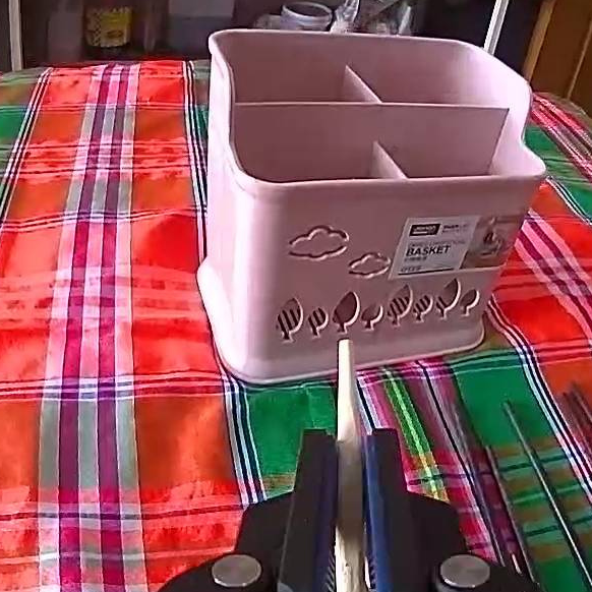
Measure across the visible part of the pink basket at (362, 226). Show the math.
Actual size ≈ 17.0 cm
Opposite edges: (364, 367), (380, 36)
Size in pixels = √((380 - 364)² + (367 - 36)²) = 331 px
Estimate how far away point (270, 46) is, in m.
0.283
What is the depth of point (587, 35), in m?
1.370
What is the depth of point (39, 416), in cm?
24.8
